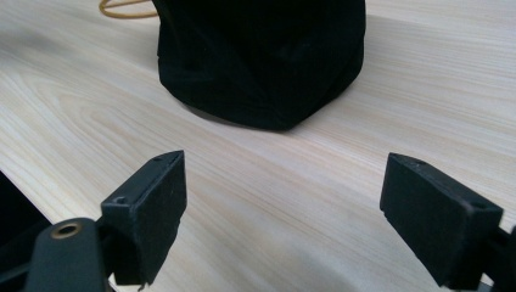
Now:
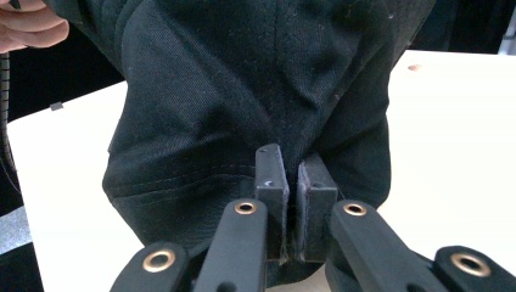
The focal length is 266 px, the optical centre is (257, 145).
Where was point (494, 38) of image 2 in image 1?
out of view
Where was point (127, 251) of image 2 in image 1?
[78, 127]
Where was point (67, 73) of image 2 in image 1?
out of view
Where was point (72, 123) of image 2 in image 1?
out of view
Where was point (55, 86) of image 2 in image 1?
out of view
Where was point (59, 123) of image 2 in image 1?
out of view
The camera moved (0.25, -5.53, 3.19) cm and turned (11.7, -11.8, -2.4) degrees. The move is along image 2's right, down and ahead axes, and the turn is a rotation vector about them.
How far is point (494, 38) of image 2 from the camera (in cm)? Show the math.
Match in image 1: out of view, so can't triangulate
Depth: about 138.9 cm
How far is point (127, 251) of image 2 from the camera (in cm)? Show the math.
Match in image 1: (78, 127)
Lens distortion: small
Without the rotation = (78, 127) rotated by (-11.7, 11.8, 2.4) degrees = (148, 175)
Shift in y = 175 - 251 = -76 px
Pixels from centre = 175 - 145 = 30 px
Depth = (focal length * move down - pixels from centre * move ahead) / shift = (266 * (-5.53) - 30 * 3.19) / (-76) = (-1470.98 - 95.7) / (-76) = -1566.68 / (-76) = 20.6 cm
